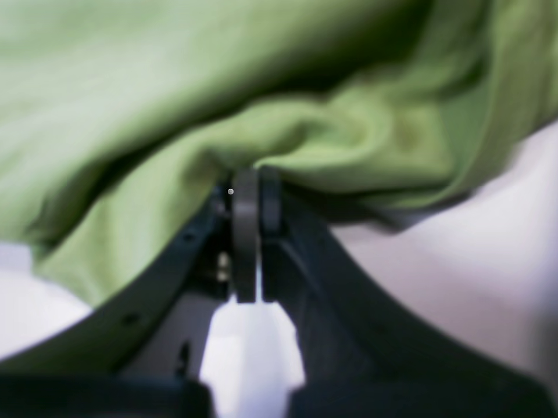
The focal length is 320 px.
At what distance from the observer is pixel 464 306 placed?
121mm

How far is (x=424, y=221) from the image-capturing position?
0.131 meters

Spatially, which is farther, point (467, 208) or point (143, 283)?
point (467, 208)

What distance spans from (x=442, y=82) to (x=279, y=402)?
5.60 inches

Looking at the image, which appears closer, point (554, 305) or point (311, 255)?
point (311, 255)

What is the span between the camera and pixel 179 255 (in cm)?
7.5

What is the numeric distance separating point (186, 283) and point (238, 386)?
0.085 m

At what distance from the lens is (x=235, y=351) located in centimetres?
13.4

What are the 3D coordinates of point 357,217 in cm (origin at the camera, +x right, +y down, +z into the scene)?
(3.2, 0.4, 13.6)

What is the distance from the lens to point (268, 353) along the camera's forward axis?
13.1 cm

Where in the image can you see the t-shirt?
(56,115)

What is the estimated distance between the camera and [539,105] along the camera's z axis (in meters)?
0.130

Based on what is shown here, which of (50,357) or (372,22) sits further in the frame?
(372,22)

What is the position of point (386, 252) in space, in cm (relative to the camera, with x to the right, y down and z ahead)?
(4.2, 1.7, 13.0)

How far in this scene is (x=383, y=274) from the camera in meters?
0.128

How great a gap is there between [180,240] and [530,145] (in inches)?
5.33

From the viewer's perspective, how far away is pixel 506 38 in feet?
0.403

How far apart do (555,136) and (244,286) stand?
0.130m
